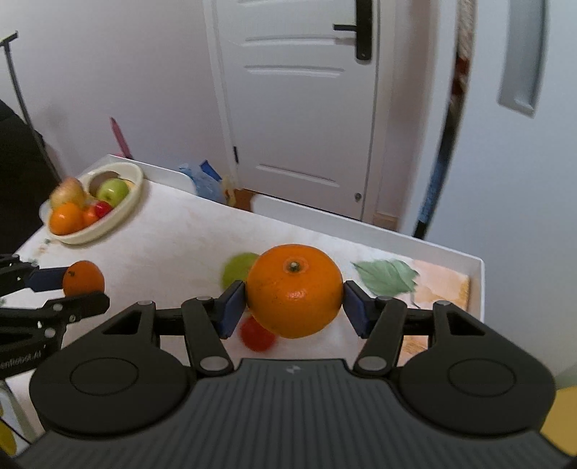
**After a quarter turn clockwise, is the green apple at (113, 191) below or above the small orange fruit at (293, 284)?**
above

**Which side of the green apple is the inner side, facing the small red fruit at (259, 339), in the image, left or right?**
right

**To slide the bowl at (129, 171) to the nearest side edge of the photo, which way should it move, left or right?**
left

**Is the bowl at (129, 171)'s pixel x-coordinate less than half the image width?**
yes

